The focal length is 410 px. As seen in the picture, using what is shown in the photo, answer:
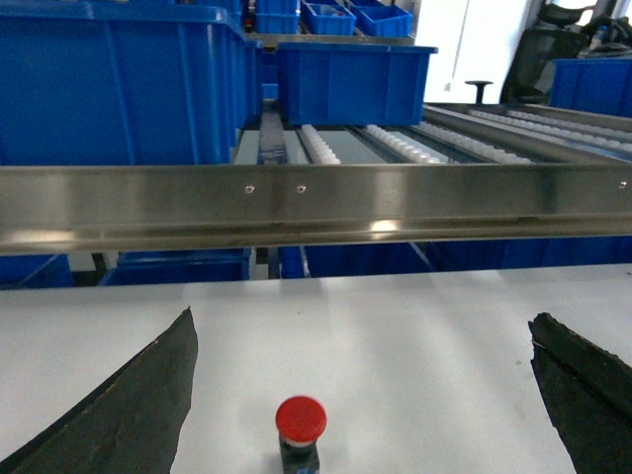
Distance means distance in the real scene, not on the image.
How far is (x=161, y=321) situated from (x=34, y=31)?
31.7cm

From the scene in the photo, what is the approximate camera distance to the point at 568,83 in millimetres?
1291

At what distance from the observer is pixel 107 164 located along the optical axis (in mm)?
445

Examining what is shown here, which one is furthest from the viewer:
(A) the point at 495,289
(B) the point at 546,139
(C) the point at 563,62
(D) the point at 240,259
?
(C) the point at 563,62

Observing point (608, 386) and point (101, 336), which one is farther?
point (101, 336)

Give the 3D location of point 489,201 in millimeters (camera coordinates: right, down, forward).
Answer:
(214, -44, 499)

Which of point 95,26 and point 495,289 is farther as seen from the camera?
point 495,289

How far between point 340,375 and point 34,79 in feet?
1.393

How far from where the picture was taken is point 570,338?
8.6 centimetres

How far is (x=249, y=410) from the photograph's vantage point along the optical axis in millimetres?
387

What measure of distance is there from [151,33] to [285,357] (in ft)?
1.156

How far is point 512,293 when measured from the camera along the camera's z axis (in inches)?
22.01

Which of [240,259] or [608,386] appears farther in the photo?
[240,259]

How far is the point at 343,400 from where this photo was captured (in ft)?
1.314

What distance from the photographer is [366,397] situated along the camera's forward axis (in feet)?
1.325

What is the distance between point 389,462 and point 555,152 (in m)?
0.566

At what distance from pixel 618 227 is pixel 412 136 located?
51.3cm

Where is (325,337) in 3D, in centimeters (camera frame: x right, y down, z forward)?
(1.0, 11.8, 47.5)

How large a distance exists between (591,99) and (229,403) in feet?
4.459

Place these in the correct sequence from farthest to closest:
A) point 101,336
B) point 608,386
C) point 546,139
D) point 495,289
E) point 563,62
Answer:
point 563,62 → point 546,139 → point 495,289 → point 101,336 → point 608,386

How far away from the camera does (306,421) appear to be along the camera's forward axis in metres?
0.298

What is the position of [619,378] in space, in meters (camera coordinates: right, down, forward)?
(0.057, 0.027, 0.074)

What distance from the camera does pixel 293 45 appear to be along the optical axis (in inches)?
33.41
